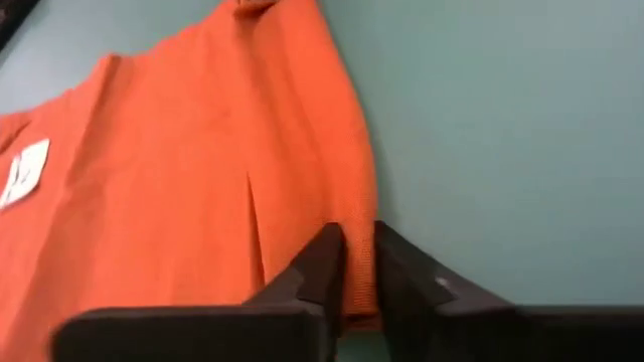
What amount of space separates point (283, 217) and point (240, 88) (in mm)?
66

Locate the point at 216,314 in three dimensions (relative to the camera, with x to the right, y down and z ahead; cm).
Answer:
(-1.2, 1.4, 3.5)

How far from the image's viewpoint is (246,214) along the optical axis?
0.418ft

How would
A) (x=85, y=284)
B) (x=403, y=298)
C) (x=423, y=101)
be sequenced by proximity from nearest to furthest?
(x=403, y=298) < (x=423, y=101) < (x=85, y=284)

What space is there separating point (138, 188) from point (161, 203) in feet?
0.073

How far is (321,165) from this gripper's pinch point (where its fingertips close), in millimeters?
29

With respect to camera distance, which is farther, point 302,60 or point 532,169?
point 302,60

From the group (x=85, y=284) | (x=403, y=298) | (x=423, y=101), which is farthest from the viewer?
(x=85, y=284)

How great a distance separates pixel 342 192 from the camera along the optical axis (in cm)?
10.7

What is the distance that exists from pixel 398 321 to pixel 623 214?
0.060 m

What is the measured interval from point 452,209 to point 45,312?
199mm

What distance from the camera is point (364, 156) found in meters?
0.108

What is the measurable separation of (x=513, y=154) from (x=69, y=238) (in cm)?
21.1

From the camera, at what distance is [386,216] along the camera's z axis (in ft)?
0.338

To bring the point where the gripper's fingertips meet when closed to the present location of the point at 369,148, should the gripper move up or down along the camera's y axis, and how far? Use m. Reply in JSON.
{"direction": "up", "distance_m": 0.031}

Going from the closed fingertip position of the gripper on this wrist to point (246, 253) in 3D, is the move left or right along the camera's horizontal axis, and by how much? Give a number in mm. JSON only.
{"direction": "left", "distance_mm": 40}

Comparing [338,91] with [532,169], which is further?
[338,91]

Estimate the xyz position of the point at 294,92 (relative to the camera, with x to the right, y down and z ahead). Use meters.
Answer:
(-0.013, -0.039, 0.137)

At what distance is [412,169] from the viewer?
104 millimetres

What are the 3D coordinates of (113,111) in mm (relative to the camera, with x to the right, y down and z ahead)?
(-129, -44, 197)

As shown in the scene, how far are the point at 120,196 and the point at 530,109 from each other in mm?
187

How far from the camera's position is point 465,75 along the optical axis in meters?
0.106

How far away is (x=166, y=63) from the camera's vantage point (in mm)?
190

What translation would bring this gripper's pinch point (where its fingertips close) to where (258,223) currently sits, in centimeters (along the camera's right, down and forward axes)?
(-3.5, -0.4, 1.0)

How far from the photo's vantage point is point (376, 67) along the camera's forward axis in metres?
0.123

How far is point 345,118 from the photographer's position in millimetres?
118
